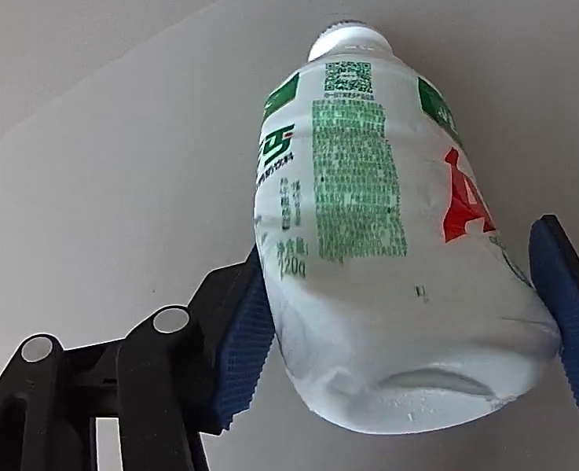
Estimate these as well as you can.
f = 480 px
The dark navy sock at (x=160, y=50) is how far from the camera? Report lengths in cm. No dark navy sock in view, so I can't say.
